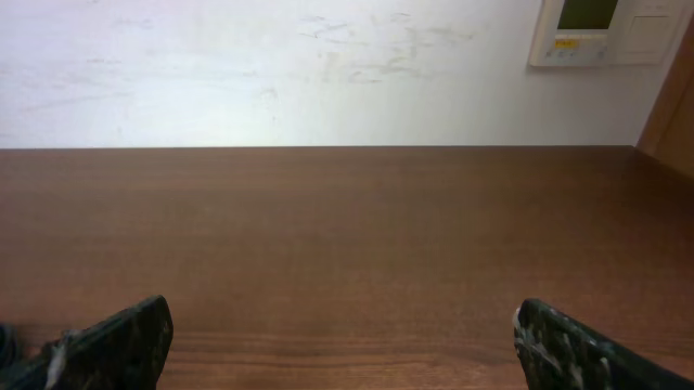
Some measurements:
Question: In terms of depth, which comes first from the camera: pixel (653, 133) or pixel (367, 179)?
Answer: Pixel (367, 179)

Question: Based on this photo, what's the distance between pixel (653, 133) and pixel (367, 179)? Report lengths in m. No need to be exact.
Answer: 0.52 meters

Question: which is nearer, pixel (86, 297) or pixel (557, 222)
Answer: Pixel (86, 297)

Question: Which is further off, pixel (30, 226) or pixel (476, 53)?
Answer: Pixel (476, 53)

